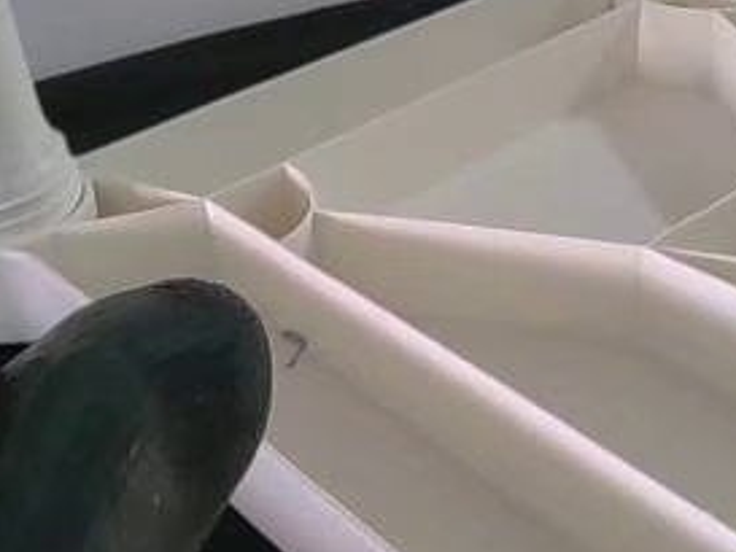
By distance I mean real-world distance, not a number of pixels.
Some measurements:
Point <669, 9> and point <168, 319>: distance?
15.1 in
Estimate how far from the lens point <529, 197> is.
15.2 in
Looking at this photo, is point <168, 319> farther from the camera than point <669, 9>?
no
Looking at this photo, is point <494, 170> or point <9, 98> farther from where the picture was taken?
point <494, 170>
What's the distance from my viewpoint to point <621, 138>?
16.4 in
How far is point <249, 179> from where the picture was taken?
13.4 in
